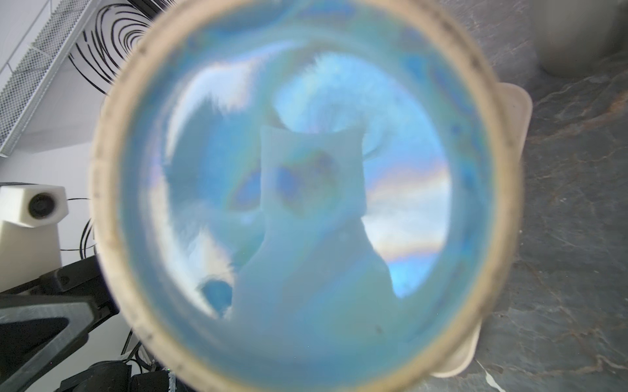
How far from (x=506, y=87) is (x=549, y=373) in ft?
0.754

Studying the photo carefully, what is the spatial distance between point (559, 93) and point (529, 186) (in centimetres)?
8.9

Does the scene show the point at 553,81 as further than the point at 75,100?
No

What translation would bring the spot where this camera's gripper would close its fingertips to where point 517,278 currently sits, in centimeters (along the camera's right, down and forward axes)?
(17.3, 1.3, 8.3)

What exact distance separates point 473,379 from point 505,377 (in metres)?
0.021

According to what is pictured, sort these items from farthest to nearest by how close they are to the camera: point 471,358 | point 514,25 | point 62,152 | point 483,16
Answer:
point 62,152
point 483,16
point 514,25
point 471,358

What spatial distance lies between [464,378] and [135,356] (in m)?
0.605

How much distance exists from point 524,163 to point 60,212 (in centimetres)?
42.6

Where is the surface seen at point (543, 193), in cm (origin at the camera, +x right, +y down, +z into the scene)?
(20.0, -0.1, 18.4)

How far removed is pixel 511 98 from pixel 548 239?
0.131 meters

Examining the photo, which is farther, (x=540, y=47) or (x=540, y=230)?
(x=540, y=47)

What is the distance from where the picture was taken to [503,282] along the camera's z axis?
0.596 feet

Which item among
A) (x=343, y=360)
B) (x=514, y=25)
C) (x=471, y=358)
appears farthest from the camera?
(x=514, y=25)

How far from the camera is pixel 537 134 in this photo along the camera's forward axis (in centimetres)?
20.0

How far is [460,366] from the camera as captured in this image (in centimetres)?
17.3

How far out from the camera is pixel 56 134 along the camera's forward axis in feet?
1.667

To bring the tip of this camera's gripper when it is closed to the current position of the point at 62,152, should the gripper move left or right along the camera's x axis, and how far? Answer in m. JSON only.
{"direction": "left", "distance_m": 0.576}

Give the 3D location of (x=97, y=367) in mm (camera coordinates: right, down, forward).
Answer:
(-325, 251, 339)

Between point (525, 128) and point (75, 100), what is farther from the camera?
point (75, 100)

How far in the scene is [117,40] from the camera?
58.1 cm

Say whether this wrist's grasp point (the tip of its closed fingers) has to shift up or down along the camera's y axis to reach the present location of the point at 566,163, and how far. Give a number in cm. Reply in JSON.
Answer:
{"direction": "up", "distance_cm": 7.5}

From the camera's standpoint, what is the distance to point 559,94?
200mm

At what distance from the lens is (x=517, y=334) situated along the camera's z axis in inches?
6.58

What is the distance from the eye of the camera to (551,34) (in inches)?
6.92

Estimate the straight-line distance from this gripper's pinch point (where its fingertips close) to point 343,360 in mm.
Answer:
29

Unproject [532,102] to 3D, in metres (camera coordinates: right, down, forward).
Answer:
(0.218, -0.084, 0.211)

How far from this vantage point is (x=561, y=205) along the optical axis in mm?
176
